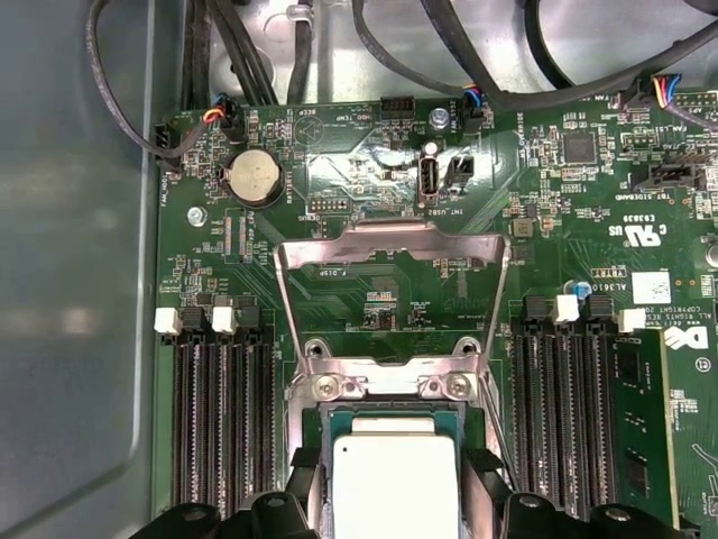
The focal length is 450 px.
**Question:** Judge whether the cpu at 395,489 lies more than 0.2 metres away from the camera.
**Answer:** no

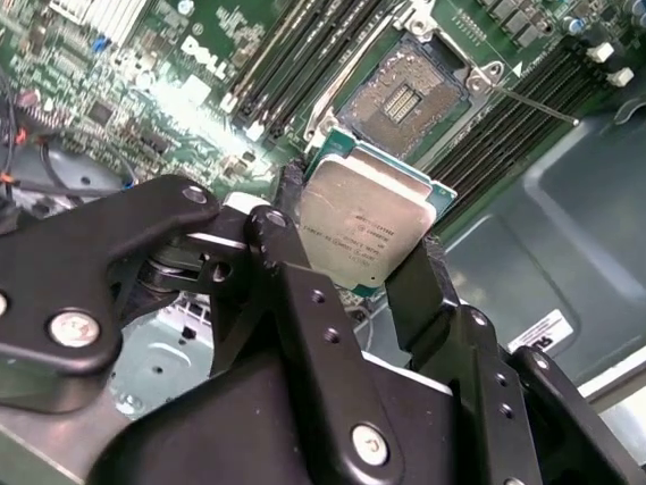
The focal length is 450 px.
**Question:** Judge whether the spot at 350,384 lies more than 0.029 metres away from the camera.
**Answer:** yes

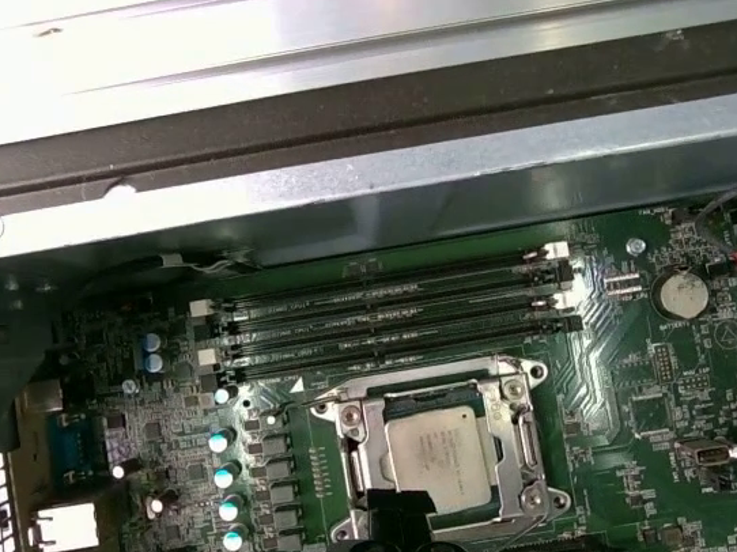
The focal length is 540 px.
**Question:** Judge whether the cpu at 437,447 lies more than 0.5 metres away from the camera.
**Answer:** no

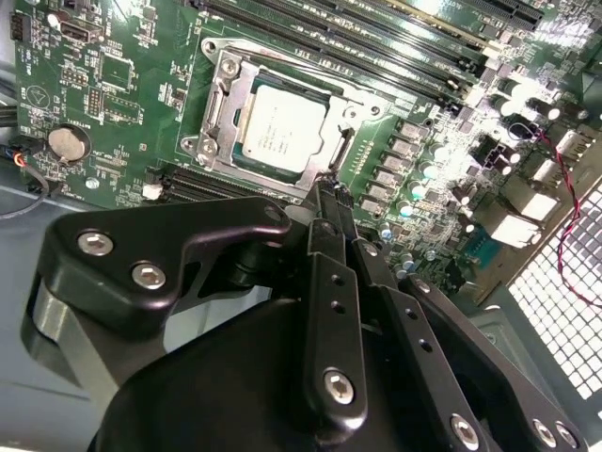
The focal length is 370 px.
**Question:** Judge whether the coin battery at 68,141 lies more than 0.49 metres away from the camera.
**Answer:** no

